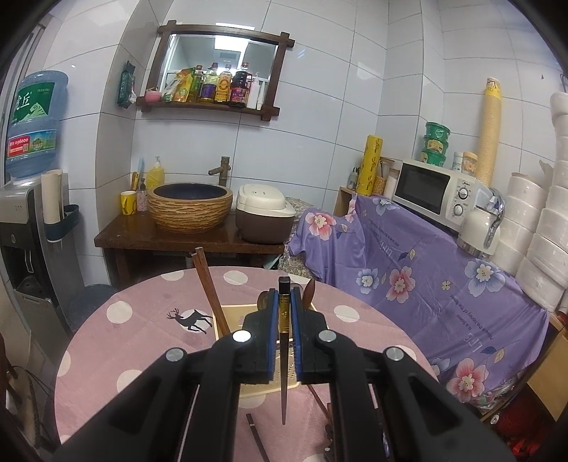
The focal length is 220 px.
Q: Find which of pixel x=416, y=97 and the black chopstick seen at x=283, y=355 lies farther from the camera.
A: pixel x=416, y=97
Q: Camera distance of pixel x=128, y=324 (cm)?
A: 34.5 centimeters
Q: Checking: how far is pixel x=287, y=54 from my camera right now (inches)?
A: 36.1 inches
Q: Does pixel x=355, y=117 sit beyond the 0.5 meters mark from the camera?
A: yes
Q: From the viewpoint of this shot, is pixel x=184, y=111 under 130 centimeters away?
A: yes
